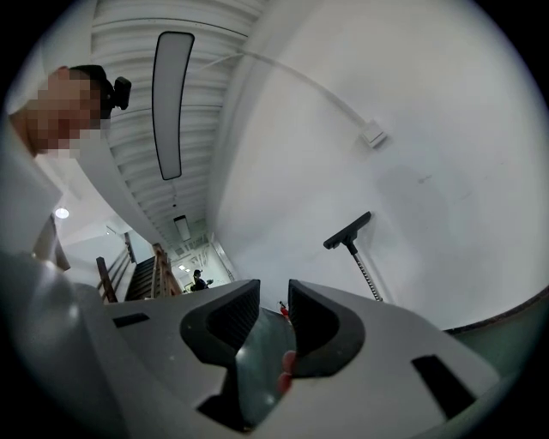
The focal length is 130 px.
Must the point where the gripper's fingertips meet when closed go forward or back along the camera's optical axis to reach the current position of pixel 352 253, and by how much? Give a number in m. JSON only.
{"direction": "forward", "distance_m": 0.466}

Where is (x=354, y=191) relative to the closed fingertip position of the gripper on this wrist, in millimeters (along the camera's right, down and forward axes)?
(396, -181, 456)

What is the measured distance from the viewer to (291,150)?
0.734 meters

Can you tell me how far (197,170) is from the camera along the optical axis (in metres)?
1.727

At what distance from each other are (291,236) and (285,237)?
74mm

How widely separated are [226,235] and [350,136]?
7.612 ft

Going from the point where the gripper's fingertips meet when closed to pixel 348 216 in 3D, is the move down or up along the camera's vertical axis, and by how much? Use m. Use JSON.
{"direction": "up", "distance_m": 0.061}

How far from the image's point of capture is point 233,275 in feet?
10.174

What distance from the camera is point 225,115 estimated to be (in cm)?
107.9

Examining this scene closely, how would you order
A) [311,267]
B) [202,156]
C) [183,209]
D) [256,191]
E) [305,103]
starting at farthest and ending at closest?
1. [183,209]
2. [202,156]
3. [256,191]
4. [311,267]
5. [305,103]

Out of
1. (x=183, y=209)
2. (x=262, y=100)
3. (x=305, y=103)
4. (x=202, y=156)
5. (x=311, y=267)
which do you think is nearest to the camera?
(x=305, y=103)

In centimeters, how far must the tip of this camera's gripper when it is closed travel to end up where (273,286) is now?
180.8

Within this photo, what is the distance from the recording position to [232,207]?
5.485 feet

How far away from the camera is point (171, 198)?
1861mm

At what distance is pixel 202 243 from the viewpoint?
4.439 metres

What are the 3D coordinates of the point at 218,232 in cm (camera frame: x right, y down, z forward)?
(-125.7, 33.2, 276.9)

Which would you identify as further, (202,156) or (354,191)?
(202,156)

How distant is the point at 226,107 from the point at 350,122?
4.012 feet

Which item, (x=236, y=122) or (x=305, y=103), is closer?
(x=305, y=103)

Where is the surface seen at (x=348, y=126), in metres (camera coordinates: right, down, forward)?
(0.333, -0.411, 0.462)

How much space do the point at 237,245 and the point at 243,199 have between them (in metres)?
1.005

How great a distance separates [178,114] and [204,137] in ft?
2.445

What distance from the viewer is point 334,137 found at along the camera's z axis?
0.532m

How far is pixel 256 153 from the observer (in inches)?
38.28

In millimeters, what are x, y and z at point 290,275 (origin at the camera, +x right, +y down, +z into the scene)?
(163, 587, 1249)

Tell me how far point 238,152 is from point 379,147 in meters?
1.106

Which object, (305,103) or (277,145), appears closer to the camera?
(305,103)
